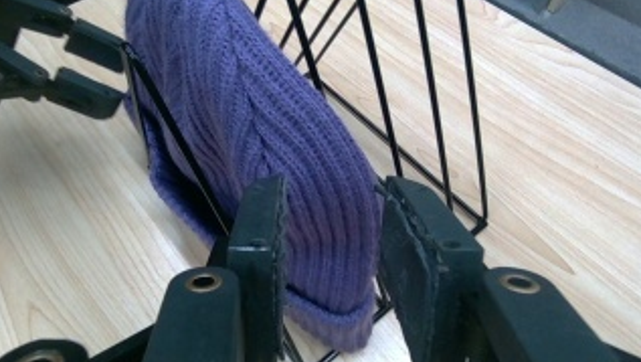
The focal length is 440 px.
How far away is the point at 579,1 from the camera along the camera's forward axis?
1.391 meters

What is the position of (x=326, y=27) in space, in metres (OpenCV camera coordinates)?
(0.005, -0.146, 0.420)

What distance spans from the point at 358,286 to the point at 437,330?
0.412 ft

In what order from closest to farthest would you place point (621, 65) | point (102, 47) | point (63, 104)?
1. point (63, 104)
2. point (102, 47)
3. point (621, 65)

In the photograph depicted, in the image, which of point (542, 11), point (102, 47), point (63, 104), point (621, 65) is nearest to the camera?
point (63, 104)

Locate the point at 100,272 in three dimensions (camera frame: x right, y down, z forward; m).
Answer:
(-0.147, 0.061, 0.284)

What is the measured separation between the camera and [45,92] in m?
0.241

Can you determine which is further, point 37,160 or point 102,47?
point 37,160

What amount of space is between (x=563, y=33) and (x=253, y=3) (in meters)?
1.191

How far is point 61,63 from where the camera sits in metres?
0.394

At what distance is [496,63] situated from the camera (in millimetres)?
395

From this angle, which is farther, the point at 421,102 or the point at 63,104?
the point at 421,102

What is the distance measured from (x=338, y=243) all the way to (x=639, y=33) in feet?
4.978

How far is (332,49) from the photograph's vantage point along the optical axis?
402 mm

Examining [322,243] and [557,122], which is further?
[557,122]

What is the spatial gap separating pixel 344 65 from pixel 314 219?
0.244 metres

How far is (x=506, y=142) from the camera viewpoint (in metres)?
0.346

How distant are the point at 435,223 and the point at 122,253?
0.265 metres

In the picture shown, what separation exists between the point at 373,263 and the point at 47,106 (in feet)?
1.065

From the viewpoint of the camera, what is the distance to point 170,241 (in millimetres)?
297

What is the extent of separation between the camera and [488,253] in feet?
0.970

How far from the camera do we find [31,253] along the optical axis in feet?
0.954

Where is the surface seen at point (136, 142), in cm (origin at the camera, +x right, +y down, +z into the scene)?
(-14.7, -3.1, 34.2)
